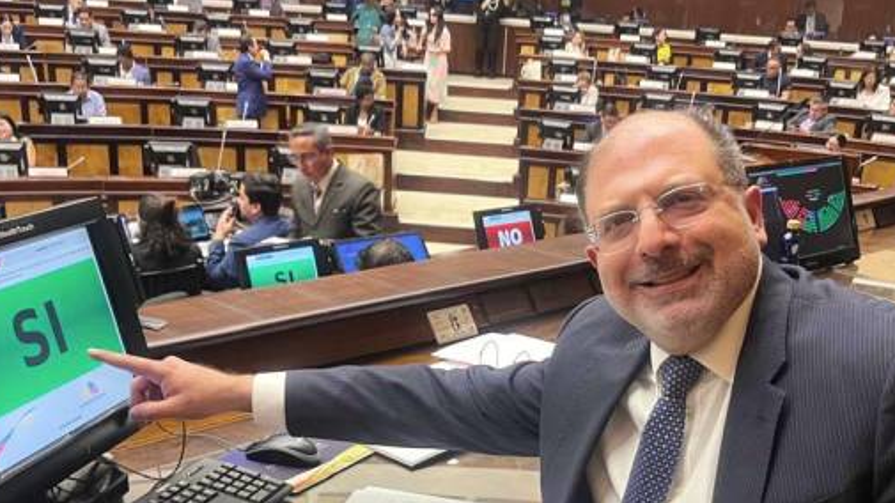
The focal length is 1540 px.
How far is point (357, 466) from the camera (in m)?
1.93
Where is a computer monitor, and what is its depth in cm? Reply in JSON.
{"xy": [6, 378], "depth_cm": 162.0}
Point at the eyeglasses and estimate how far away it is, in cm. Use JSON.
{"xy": [663, 206], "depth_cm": 158.6}
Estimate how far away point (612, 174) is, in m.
1.61
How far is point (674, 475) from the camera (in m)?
1.57
